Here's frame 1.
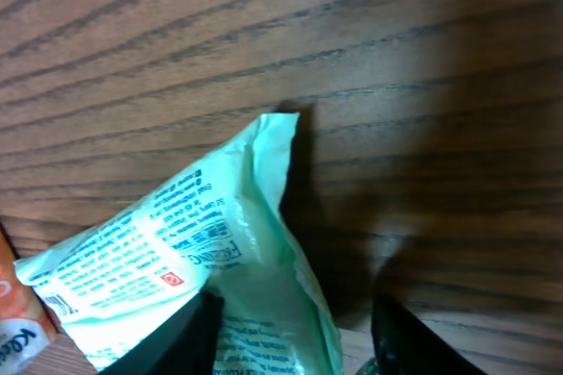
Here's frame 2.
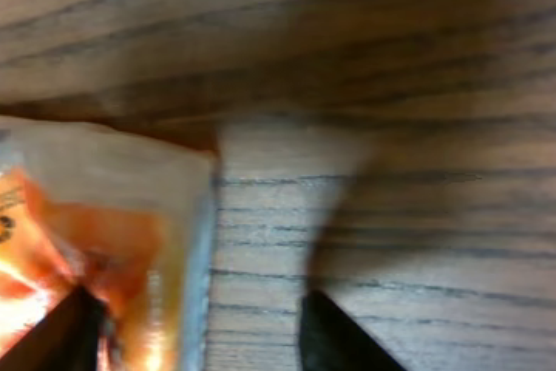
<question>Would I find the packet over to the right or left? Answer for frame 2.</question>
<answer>left</answer>
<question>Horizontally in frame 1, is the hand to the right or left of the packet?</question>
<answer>right</answer>
